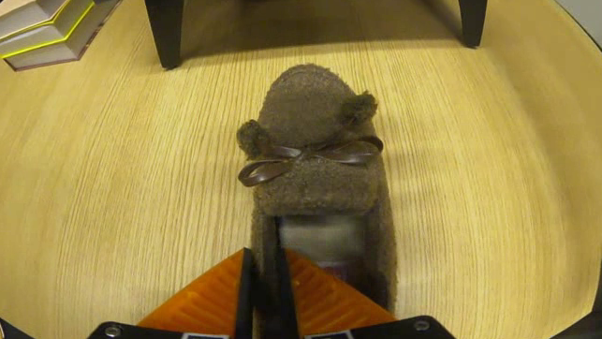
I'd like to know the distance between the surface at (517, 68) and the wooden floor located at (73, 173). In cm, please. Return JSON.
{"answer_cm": 42}

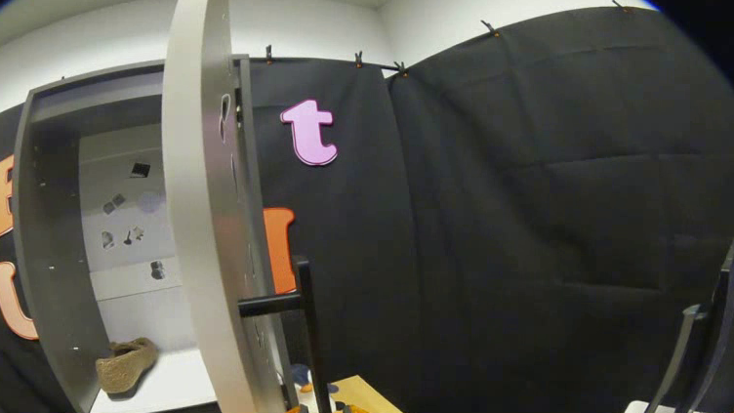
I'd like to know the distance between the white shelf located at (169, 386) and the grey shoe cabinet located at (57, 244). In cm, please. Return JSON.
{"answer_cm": 36}

